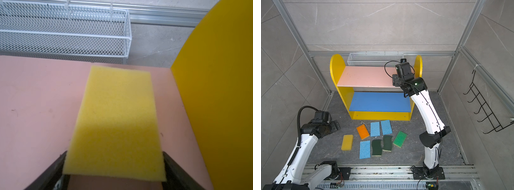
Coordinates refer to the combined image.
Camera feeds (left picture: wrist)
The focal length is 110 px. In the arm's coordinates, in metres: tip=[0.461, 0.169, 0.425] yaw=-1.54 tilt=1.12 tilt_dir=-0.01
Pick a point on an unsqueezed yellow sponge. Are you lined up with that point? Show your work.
Unsqueezed yellow sponge: pixel (116, 115)
Where the gripper would land if lowered vertically: (113, 156)
Offset right in the image: about 0.002 m
Offset up in the image: about 0.025 m
Image right, in the arm's axes = (cos(yaw), sin(yaw)) = (cos(-1.54), sin(-1.54)) = (0.031, -1.000)
Image up, in the arm's axes = (-sin(yaw), cos(yaw)) = (1.000, 0.031)
Move = offset right * image right + offset up * image up = 0.002 * (0.031, -1.000) + 0.025 * (1.000, 0.031) = (0.025, -0.001) m
New position = tip + move = (0.461, 0.169) + (0.025, -0.001) = (0.486, 0.168) m
Length of the move = sqrt(0.025^2 + (-0.001)^2) = 0.025 m
Lined up (within 0.02 m)? 0.025 >= 0.02, so no
